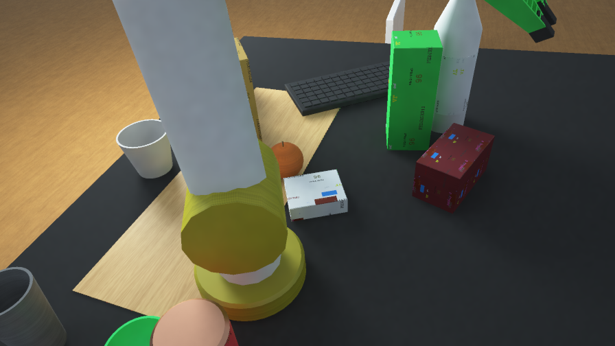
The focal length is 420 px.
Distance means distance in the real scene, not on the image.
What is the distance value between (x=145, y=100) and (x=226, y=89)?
2536 millimetres

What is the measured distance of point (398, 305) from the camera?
0.51 metres

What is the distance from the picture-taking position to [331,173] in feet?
2.20

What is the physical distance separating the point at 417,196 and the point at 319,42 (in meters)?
0.65

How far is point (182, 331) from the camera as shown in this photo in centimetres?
38.5

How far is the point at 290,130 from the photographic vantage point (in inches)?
32.38

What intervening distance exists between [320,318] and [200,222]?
202 mm

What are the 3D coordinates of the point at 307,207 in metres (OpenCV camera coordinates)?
(-0.001, 0.051, 0.619)

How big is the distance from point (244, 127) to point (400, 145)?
42.2cm

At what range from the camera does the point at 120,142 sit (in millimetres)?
711

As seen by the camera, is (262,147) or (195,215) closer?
(195,215)

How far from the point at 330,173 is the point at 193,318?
0.34 meters

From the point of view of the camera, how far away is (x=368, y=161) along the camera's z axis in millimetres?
733

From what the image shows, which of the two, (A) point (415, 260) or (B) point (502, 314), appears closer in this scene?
(B) point (502, 314)

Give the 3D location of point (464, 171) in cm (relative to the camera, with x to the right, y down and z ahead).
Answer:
(22.2, -0.1, 58.9)

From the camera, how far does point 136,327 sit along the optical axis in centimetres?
50.1

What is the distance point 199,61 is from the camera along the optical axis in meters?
0.33

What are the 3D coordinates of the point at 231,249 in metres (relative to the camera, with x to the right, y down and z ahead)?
(-0.080, 0.081, 0.439)

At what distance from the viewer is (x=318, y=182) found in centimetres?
65.5

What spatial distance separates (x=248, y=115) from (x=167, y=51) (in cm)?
9.9

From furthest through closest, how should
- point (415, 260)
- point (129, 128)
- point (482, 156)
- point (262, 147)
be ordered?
point (129, 128) → point (482, 156) → point (415, 260) → point (262, 147)

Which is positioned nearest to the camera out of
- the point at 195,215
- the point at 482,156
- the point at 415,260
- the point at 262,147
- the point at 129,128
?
the point at 195,215

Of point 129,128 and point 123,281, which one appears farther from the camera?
point 129,128
